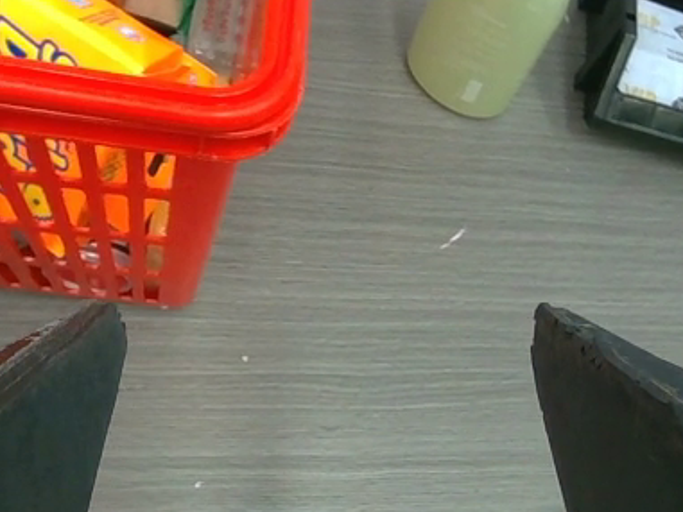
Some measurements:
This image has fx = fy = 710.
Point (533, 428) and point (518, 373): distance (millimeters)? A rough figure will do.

The distance is about 34 mm.

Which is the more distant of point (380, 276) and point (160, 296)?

Farther: point (380, 276)

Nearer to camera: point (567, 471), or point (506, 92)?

Closer: point (567, 471)

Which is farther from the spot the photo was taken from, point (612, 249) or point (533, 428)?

Looks like point (612, 249).

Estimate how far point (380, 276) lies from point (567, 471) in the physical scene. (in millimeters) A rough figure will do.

My estimate is 314 mm.

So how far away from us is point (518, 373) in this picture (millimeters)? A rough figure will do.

About 432 mm from the camera.

